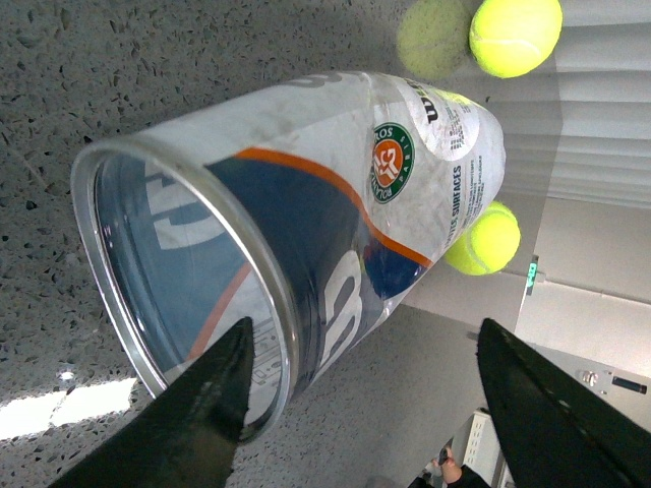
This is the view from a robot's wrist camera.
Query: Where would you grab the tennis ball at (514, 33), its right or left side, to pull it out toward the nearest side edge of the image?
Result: Right
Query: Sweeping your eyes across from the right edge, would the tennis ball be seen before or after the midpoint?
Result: Before
